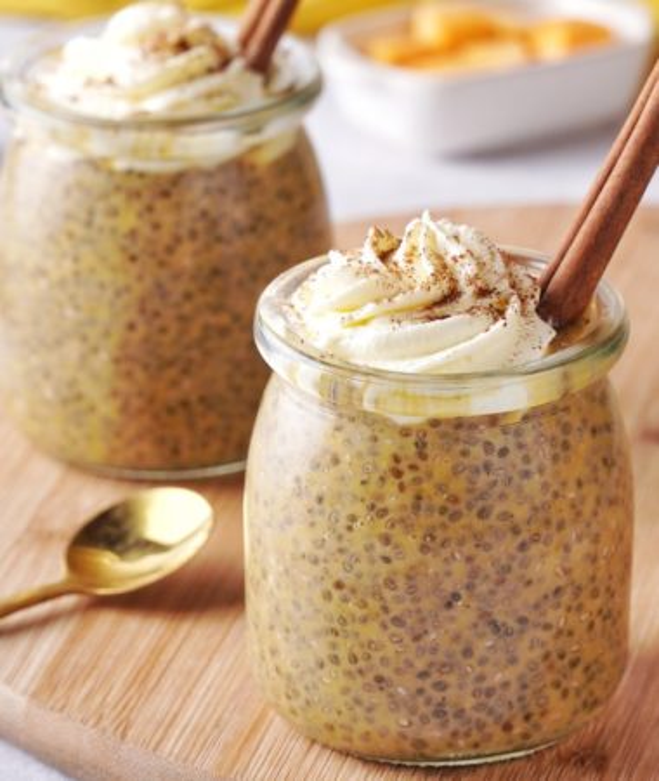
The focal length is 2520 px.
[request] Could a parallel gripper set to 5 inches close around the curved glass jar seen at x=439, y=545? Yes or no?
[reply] Yes.
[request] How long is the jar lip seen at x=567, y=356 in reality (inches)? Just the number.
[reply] 2.6
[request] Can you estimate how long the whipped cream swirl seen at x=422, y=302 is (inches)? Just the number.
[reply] 1.8
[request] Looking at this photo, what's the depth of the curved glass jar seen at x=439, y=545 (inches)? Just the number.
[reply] 17.3
